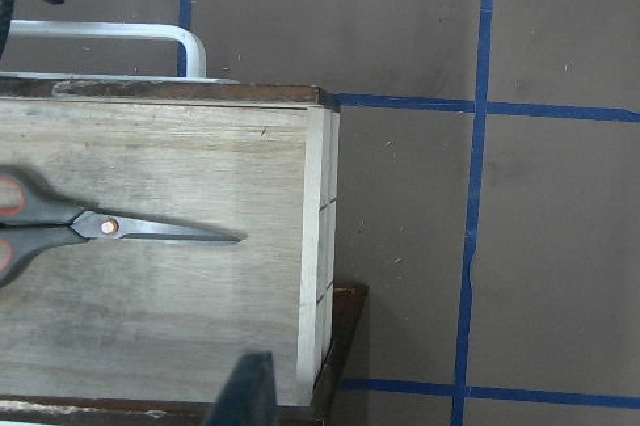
Are my fingertips within 5 inches of the scissors at (x=36, y=223)? Answer yes or no.
Answer:
no
Please say if the handle at (x=16, y=245) is on the left or right of the tool.
Answer:
left
In gripper-forward terms, how far away is the handle at (x=16, y=245) from the tips? [inches]
Answer:
about 8.3 inches
